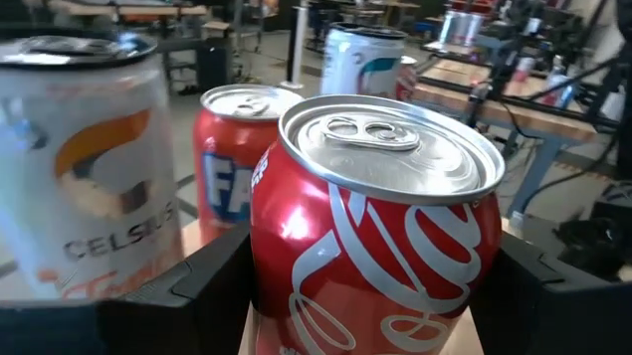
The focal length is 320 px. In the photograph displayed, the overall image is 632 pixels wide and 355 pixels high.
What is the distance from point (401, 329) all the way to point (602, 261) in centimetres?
44.6

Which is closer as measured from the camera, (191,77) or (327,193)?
(327,193)

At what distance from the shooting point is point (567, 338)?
0.178 feet

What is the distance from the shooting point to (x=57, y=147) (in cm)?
8.6

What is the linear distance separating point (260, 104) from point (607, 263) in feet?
1.467

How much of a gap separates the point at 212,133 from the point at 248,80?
339.6 centimetres

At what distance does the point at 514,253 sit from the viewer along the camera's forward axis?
2.98 inches

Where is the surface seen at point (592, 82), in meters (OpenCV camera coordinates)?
(1.265, -0.437, 1.447)

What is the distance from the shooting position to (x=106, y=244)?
0.106 m

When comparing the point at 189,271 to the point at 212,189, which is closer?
the point at 189,271

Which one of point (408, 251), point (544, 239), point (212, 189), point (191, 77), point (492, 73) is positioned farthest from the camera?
point (191, 77)

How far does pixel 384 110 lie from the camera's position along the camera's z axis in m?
0.095

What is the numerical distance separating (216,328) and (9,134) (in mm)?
72

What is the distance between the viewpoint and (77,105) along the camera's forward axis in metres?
0.084

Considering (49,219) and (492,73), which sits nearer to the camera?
(49,219)

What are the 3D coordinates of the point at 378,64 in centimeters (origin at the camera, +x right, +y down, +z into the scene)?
(4.3, -7.8, 22.1)

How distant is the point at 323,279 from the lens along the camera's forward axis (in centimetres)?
6.9

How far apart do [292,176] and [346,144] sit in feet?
0.052

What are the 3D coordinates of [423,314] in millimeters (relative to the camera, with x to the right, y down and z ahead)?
(23, 30, 69)

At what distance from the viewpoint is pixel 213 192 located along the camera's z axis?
17.3cm

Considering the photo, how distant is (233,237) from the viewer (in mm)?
91

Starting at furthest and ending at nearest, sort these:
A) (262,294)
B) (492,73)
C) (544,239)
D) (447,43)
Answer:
(447,43) > (492,73) > (544,239) > (262,294)

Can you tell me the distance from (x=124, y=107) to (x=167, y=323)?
6.5 centimetres
